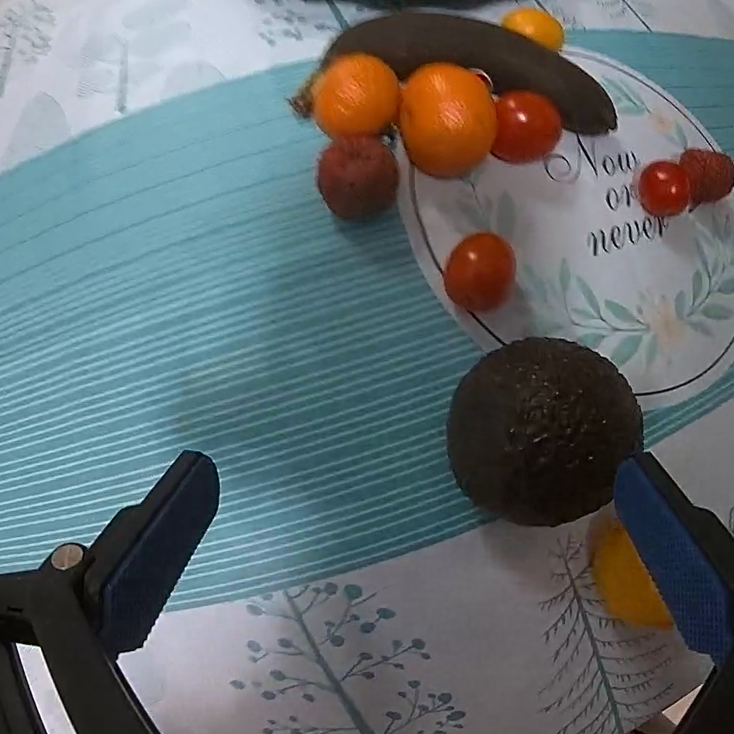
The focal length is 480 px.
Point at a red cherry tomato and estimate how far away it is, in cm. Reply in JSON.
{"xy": [480, 270], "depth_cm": 16.8}
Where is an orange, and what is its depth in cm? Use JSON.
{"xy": [446, 120], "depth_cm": 16.9}
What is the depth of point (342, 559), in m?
0.16
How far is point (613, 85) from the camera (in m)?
0.23
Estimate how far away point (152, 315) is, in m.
0.17
